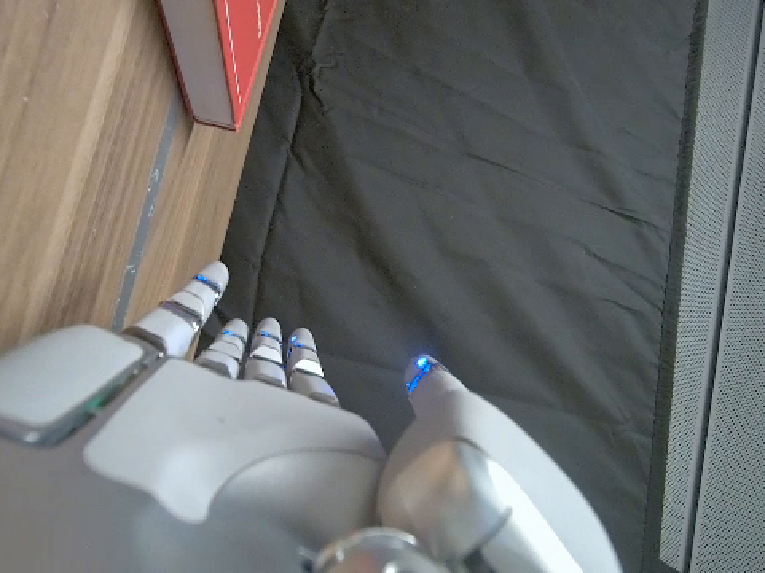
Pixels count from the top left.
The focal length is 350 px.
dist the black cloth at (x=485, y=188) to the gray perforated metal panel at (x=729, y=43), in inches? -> 54.5 inches
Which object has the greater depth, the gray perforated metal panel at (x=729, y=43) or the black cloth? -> the gray perforated metal panel
